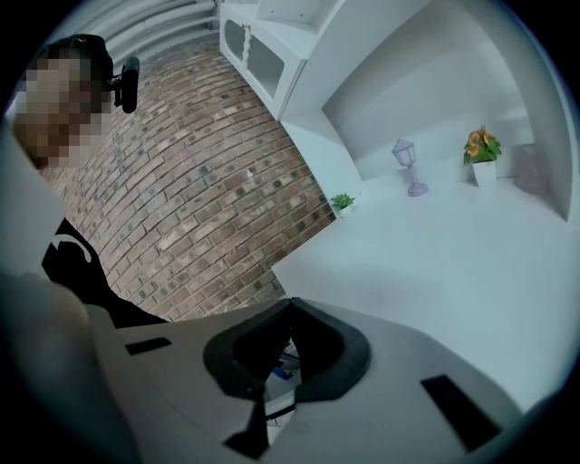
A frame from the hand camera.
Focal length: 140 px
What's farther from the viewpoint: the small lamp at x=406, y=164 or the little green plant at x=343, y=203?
The little green plant
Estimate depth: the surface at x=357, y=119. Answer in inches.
18.6 in
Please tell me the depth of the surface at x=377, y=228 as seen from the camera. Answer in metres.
0.352 m
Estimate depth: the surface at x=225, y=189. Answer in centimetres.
56.2 cm
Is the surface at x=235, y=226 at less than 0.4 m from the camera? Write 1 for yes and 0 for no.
0
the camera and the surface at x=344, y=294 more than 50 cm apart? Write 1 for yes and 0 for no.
0
